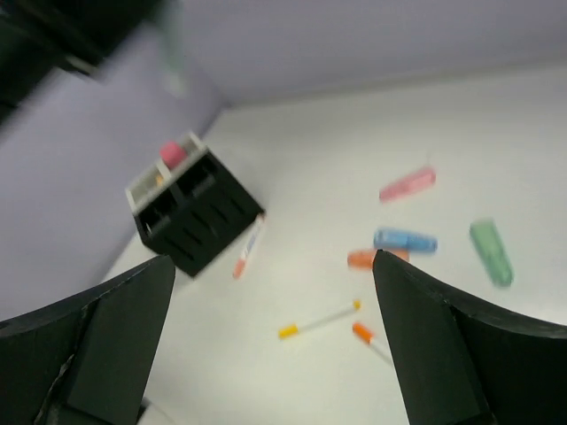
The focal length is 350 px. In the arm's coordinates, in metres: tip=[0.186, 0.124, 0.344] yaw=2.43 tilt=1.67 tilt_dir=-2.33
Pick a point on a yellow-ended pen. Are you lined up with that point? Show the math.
Yellow-ended pen: pixel (337, 313)
Going straight down, the gripper lands: below the picture
Offset right in the picture: about -0.077 m
Offset up in the picture: about 0.150 m
Picture right, in the arm's axes = (cos(yaw), sin(yaw)) = (cos(2.43), sin(2.43)) = (-0.757, 0.653)
Picture up, in the arm's axes = (-sin(yaw), cos(yaw)) = (-0.653, -0.757)
Move = offset right * picture right + offset up * picture up = -0.077 * (-0.757, 0.653) + 0.150 * (-0.653, -0.757) = (-0.040, -0.164) m
New position = tip + move = (0.186, 0.124) + (-0.040, -0.164) = (0.146, -0.040) m
Length of the move = sqrt((-0.040)^2 + (-0.164)^2) = 0.169 m
Lined up (within 0.02 m)? 0.169 >= 0.02, so no
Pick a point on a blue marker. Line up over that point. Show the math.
Blue marker: pixel (388, 238)
Going straight down, the gripper lands: below the picture
Offset right in the picture: about 0.014 m
Offset up in the picture: about 0.233 m
Picture right, in the arm's axes = (cos(yaw), sin(yaw)) = (cos(2.43), sin(2.43)) = (-0.757, 0.653)
Picture up, in the arm's axes = (-sin(yaw), cos(yaw)) = (-0.653, -0.757)
Move = offset right * picture right + offset up * picture up = 0.014 * (-0.757, 0.653) + 0.233 * (-0.653, -0.757) = (-0.163, -0.167) m
New position = tip + move = (0.186, 0.124) + (-0.163, -0.167) = (0.023, -0.043) m
Length of the move = sqrt((-0.163)^2 + (-0.167)^2) = 0.233 m
Lined up to begin with (within 0.02 m)? 0.233 >= 0.02, so no
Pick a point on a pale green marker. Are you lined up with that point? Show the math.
Pale green marker: pixel (485, 236)
Going straight down, the gripper lands: below the picture
Offset right in the picture: about 0.125 m
Offset up in the picture: about 0.192 m
Picture right, in the arm's axes = (cos(yaw), sin(yaw)) = (cos(2.43), sin(2.43)) = (-0.757, 0.653)
Picture up, in the arm's axes = (-sin(yaw), cos(yaw)) = (-0.653, -0.757)
Move = offset right * picture right + offset up * picture up = 0.125 * (-0.757, 0.653) + 0.192 * (-0.653, -0.757) = (-0.220, -0.064) m
New position = tip + move = (0.186, 0.124) + (-0.220, -0.064) = (-0.034, 0.060) m
Length of the move = sqrt((-0.220)^2 + (-0.064)^2) = 0.229 m
Lined up (within 0.02 m)? 0.229 >= 0.02, so no
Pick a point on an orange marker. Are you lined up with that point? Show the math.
Orange marker: pixel (359, 258)
Going straight down, the gripper lands: below the picture
Offset right in the picture: about -0.033 m
Offset up in the picture: about 0.219 m
Picture right, in the arm's axes = (cos(yaw), sin(yaw)) = (cos(2.43), sin(2.43)) = (-0.757, 0.653)
Picture up, in the arm's axes = (-sin(yaw), cos(yaw)) = (-0.653, -0.757)
Move = offset right * picture right + offset up * picture up = -0.033 * (-0.757, 0.653) + 0.219 * (-0.653, -0.757) = (-0.118, -0.187) m
New position = tip + move = (0.186, 0.124) + (-0.118, -0.187) = (0.068, -0.063) m
Length of the move = sqrt((-0.118)^2 + (-0.187)^2) = 0.221 m
Lined up (within 0.02 m)? 0.221 >= 0.02, so no
